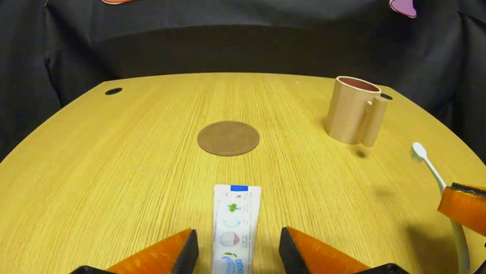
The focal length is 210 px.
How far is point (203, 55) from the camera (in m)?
0.55
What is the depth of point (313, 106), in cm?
40.5
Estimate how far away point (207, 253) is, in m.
0.15
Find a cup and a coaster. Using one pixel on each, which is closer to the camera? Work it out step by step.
Cup: at (358, 104), depth ≈ 24.1 cm
Coaster: at (230, 137), depth ≈ 29.8 cm
Comparison: 24.1 < 29.8
Answer: cup
